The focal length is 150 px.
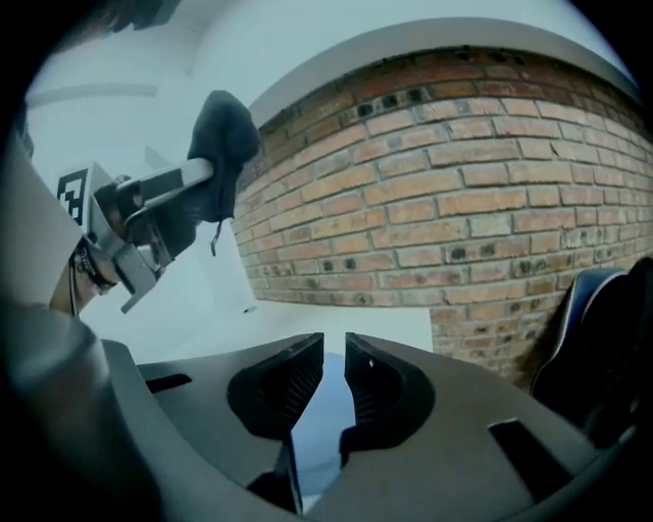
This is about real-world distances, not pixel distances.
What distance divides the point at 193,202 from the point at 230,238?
71.4cm

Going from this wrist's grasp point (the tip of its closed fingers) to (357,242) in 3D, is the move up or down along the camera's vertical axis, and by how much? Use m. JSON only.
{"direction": "up", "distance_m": 0.102}

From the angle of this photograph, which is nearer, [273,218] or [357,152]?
[357,152]

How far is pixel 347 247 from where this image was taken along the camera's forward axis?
0.44m

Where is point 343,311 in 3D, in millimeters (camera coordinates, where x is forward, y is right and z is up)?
(489, 45, -169)

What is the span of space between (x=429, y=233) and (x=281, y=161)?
0.51 meters

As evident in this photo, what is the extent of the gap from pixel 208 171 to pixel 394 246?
39.1 cm

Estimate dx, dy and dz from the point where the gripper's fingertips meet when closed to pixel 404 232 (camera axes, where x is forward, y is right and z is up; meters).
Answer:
(0.252, 0.193, 0.120)

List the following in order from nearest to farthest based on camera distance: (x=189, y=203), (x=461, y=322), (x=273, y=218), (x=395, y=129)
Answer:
1. (x=189, y=203)
2. (x=395, y=129)
3. (x=461, y=322)
4. (x=273, y=218)

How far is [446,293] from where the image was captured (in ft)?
1.13

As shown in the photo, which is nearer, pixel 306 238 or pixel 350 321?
pixel 350 321

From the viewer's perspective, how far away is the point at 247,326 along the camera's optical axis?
556 millimetres

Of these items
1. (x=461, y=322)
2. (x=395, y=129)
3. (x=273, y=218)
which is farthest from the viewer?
(x=273, y=218)

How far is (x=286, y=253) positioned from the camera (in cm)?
57.0

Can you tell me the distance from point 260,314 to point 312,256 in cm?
36.3

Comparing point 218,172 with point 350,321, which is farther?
point 350,321

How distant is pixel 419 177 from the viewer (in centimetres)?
30.4

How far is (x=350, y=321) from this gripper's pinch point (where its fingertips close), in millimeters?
362

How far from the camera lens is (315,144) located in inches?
15.61

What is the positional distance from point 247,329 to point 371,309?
1.564ft

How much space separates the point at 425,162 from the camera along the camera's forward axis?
0.29 metres

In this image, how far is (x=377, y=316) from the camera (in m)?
0.42

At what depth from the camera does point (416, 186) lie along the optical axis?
31.3cm

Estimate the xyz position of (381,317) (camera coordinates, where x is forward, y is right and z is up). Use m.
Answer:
(0.412, 0.146, -0.164)

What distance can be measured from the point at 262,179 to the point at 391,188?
0.47 m

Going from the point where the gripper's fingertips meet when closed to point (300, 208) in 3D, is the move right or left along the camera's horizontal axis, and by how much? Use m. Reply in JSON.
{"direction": "left", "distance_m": 0.088}

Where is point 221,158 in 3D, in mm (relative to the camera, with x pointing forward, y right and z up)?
(114, -102, 97)
